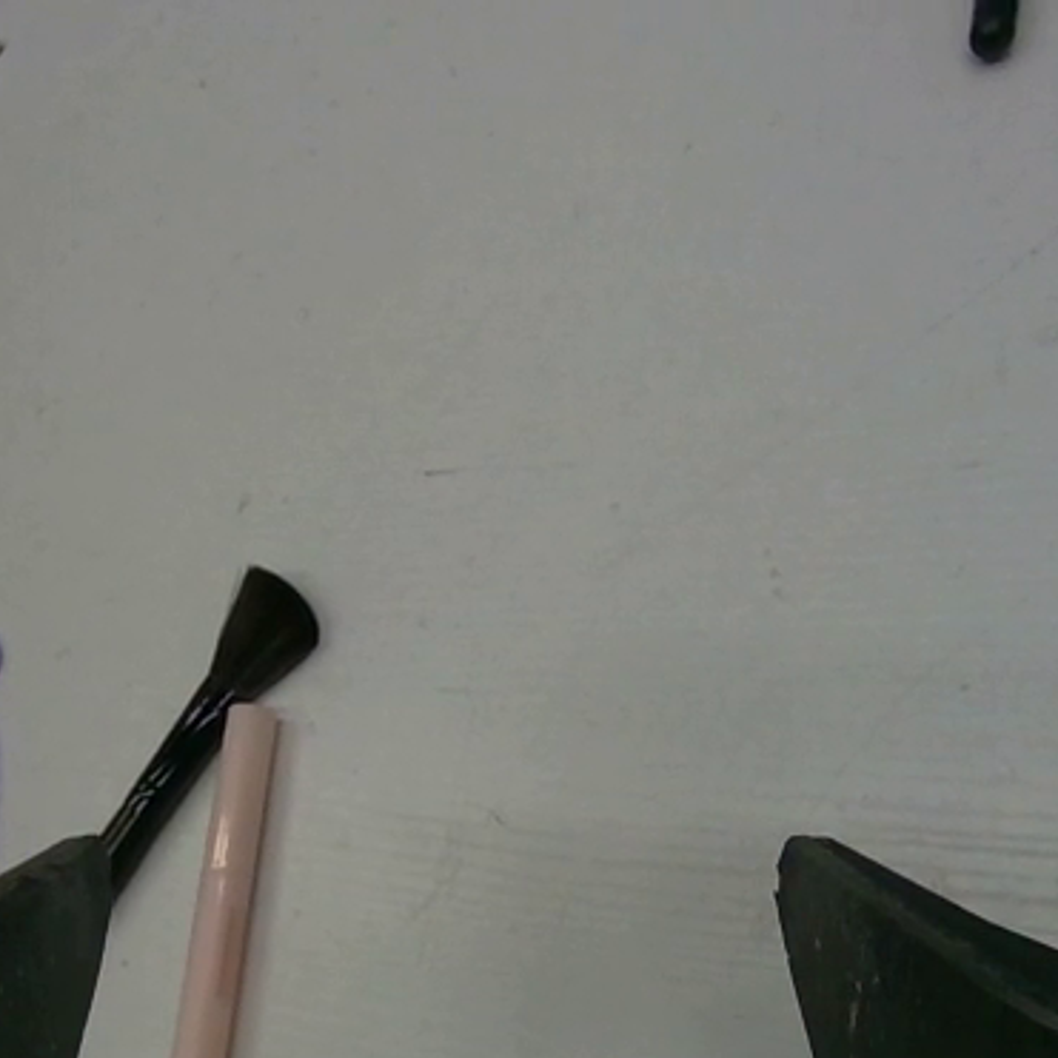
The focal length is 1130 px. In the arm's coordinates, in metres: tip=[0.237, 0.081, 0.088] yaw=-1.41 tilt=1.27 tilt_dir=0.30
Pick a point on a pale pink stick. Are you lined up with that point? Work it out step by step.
Pale pink stick: pixel (223, 899)
Spot straight below the gripper: (638, 975)
Error right in the picture ≈ -0.098 m
Error up in the picture ≈ 0.024 m
Picture right, in the arm's axes = (cos(yaw), sin(yaw)) = (cos(-1.41), sin(-1.41)) = (0.160, -0.987)
Picture up, in the arm's axes = (-sin(yaw), cos(yaw)) = (0.987, 0.160)
Move = error right × picture right + error up × picture up = -0.098 × (0.160, -0.987) + 0.024 × (0.987, 0.160) = (0.008, 0.101) m
Goal = tip + move = (0.237, 0.081) + (0.008, 0.101) = (0.245, 0.182) m
Distance to move = √(0.008² + 0.101²) = 0.101 m
Lined up (within 0.02 m)? 0.101 ≥ 0.02, so no
